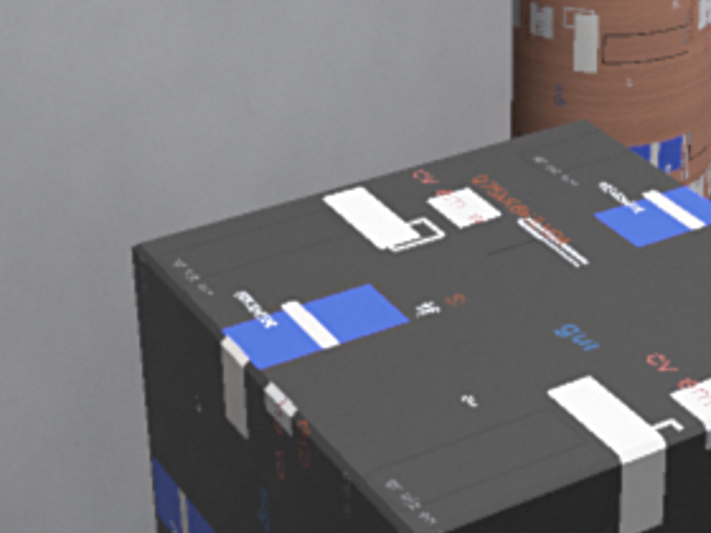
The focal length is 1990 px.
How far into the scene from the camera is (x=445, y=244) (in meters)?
0.248

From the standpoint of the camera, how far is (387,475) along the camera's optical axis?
8.17 inches

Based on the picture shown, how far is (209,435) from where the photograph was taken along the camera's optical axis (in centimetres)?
24.4

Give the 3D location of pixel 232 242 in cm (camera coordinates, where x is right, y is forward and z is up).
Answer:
(-1.5, 25.0, 0.3)

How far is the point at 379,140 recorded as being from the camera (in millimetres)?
523

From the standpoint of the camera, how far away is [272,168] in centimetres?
48.3

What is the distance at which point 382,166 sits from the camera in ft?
1.732

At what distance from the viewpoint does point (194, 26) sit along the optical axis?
0.441 meters

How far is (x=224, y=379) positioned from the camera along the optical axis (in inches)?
9.22

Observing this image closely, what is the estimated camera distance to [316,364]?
226 mm
